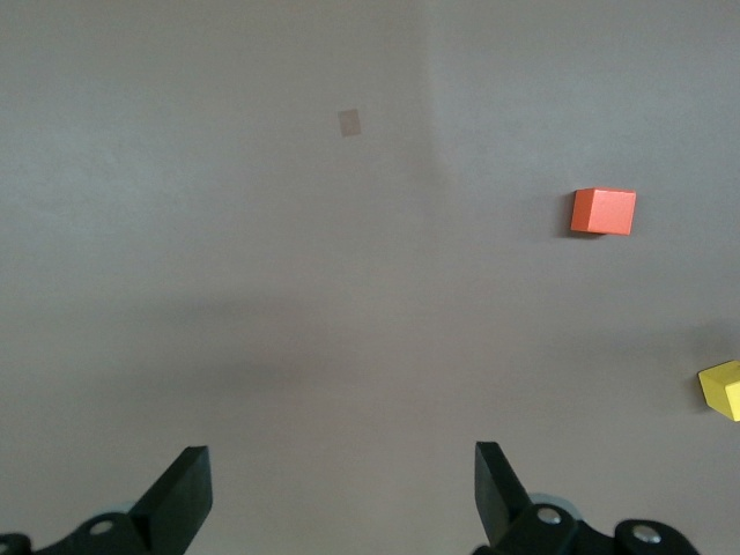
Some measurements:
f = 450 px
Seen from the camera, the spot at (326, 201) lies at a depth of 55 cm.
Measured from the camera, the spot at (634, 46) is 52 cm away.
The z-distance from the camera to the spot at (103, 309) is 57 cm.
The spot at (135, 242) is at a depth of 56 cm.
